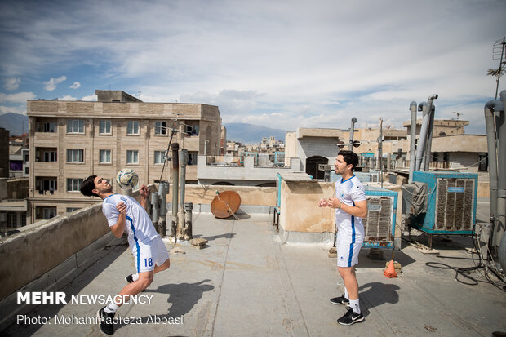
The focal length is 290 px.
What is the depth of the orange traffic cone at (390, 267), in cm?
587.5
